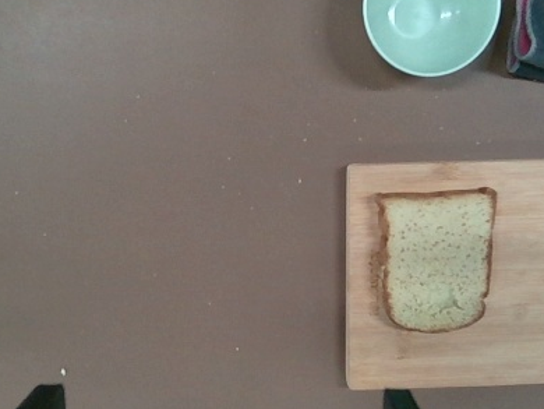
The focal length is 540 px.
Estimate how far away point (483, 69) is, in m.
0.526
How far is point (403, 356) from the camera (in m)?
0.564
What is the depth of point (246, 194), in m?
0.544
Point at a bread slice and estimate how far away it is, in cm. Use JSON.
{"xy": [435, 250], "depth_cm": 52.6}
